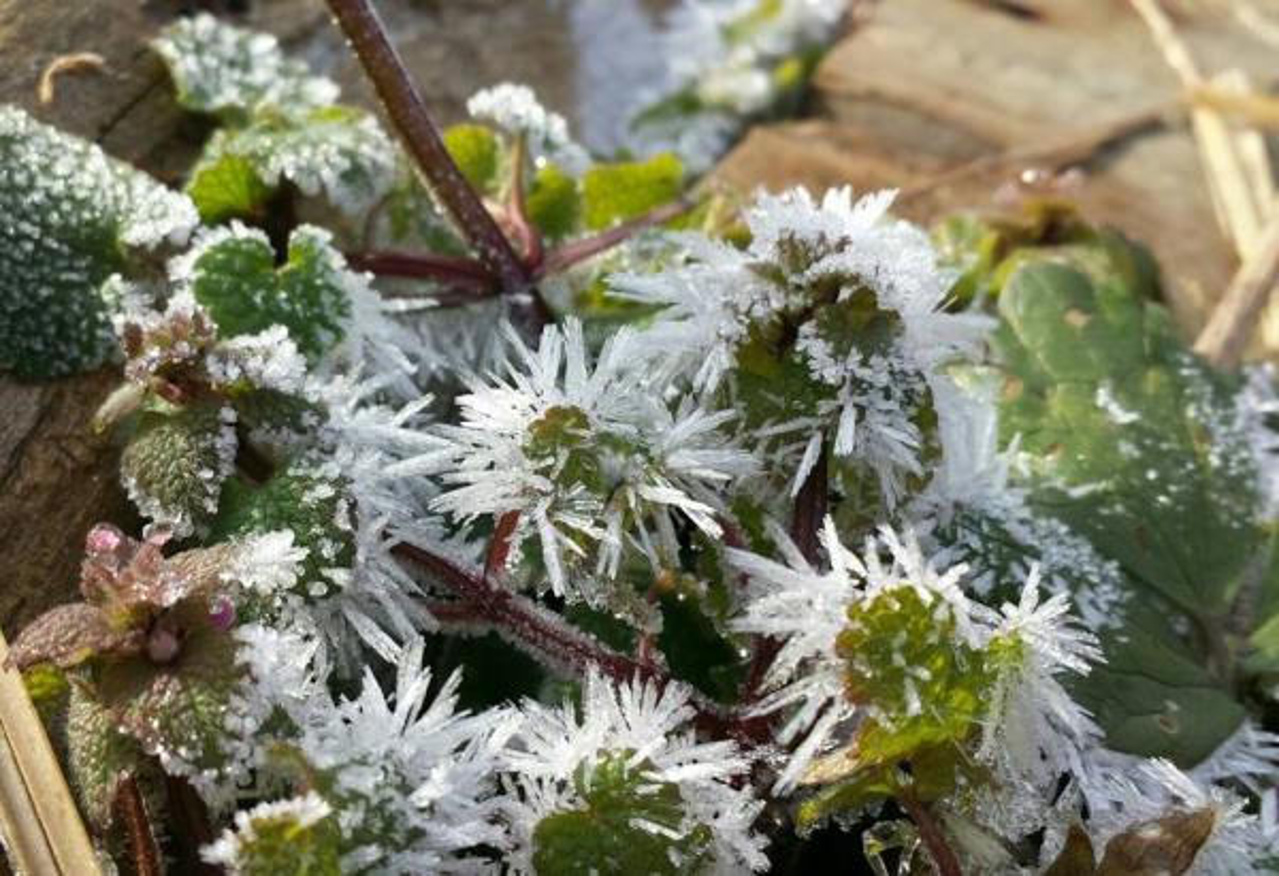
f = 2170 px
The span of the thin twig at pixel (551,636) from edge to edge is 0.3 cm.
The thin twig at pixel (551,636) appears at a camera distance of 13.7 cm.
